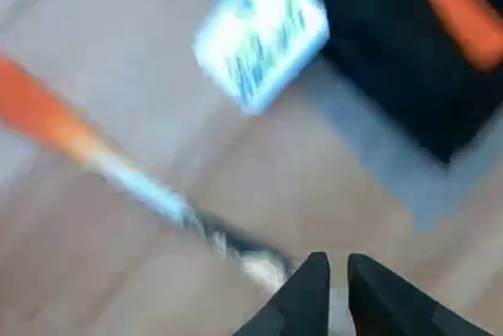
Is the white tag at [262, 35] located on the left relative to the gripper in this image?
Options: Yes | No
Yes
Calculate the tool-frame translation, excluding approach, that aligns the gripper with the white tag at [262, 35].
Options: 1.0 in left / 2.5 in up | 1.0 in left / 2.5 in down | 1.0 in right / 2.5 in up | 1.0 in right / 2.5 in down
1.0 in left / 2.5 in up
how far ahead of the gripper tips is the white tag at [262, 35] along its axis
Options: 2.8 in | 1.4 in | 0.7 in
2.8 in
